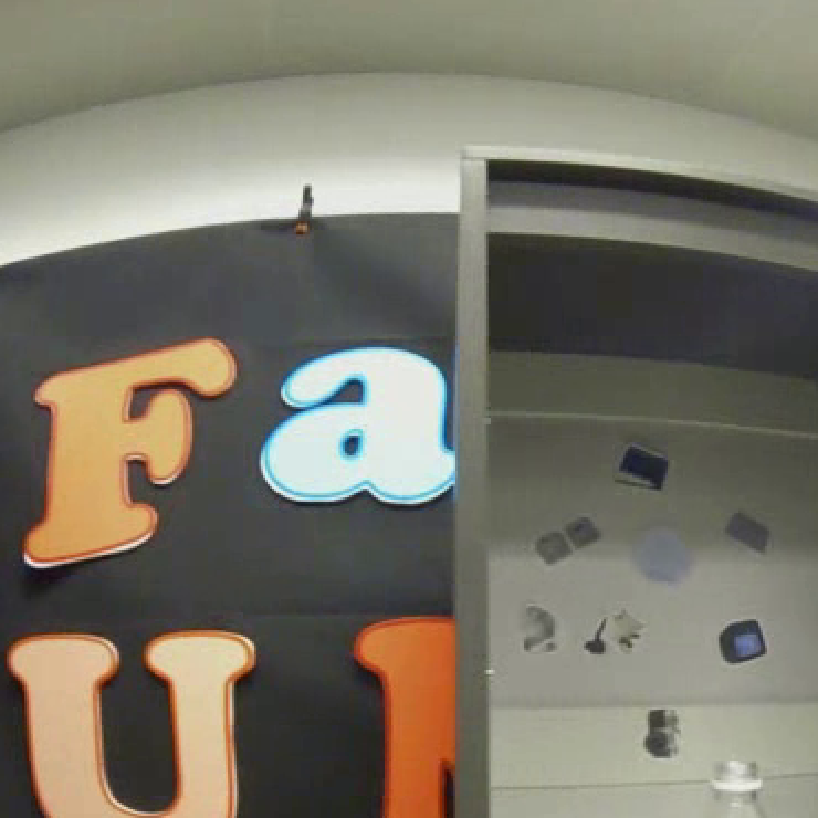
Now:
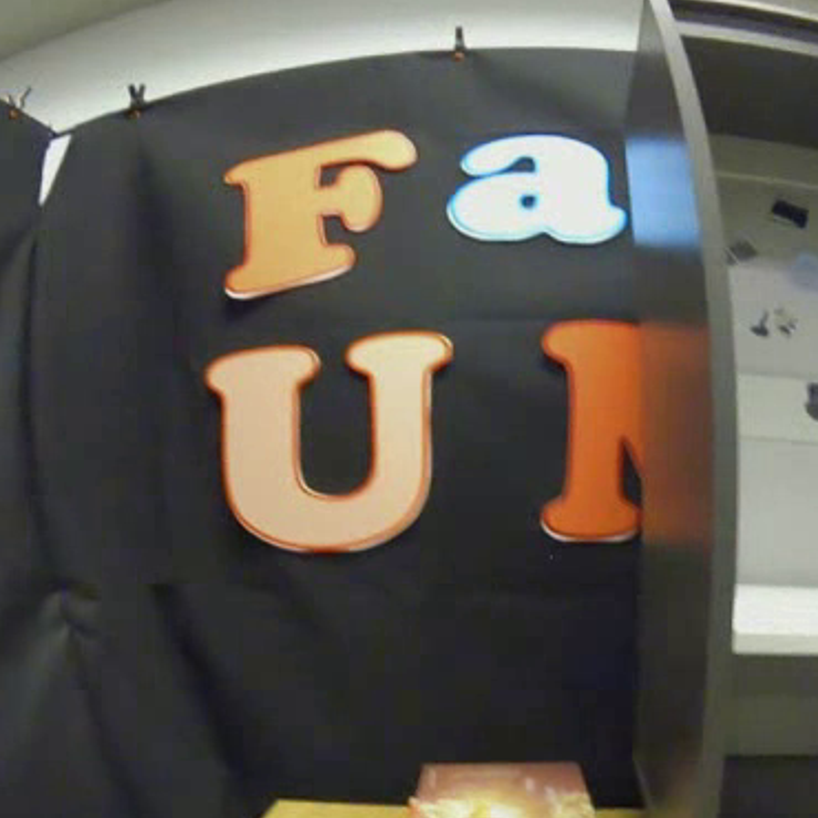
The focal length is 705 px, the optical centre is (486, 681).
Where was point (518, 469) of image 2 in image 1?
[332, 794]
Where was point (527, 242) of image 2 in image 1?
[346, 503]
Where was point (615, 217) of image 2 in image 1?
[447, 466]
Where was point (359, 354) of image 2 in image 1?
[158, 655]
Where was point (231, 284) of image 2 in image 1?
[30, 548]
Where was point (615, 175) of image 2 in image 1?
[449, 405]
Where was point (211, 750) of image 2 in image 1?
out of view
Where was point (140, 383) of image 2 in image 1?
out of view
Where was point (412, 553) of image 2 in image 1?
out of view
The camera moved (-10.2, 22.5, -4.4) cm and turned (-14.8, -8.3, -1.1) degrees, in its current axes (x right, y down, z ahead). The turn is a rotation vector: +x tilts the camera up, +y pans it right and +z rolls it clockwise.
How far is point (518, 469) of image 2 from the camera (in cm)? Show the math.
In image 1: (332, 794)
Lens distortion: too large to triangulate
Depth by eye ≈ 83.7 cm
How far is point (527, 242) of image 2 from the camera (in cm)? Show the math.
In image 1: (346, 503)
Lens distortion: too large to triangulate
Depth by eye ≈ 75.1 cm
